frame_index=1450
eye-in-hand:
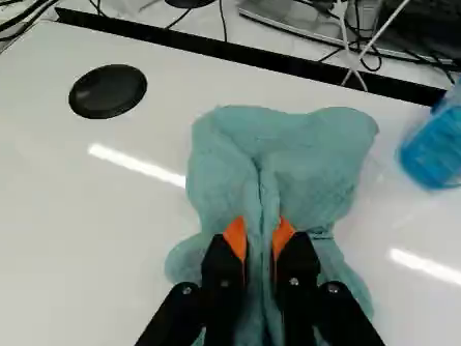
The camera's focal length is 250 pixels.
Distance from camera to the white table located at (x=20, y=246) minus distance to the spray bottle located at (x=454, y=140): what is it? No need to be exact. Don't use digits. two inches
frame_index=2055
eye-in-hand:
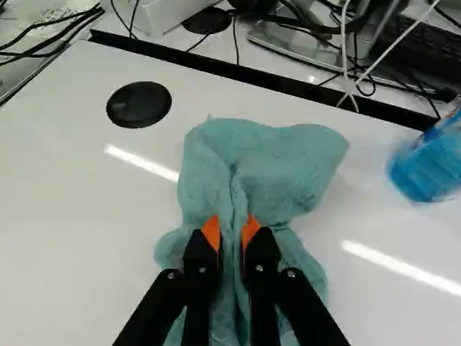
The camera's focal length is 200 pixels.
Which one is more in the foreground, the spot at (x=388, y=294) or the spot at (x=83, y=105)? the spot at (x=388, y=294)
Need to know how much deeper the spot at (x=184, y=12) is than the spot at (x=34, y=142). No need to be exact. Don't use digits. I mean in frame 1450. four inches
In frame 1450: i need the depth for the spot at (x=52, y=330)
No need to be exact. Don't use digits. eight inches
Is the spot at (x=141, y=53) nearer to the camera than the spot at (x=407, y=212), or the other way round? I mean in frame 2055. the spot at (x=407, y=212)
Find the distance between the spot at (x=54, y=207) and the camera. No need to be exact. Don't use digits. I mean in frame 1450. ten inches
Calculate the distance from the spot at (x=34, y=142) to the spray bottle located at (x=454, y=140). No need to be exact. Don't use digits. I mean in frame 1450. sixteen inches
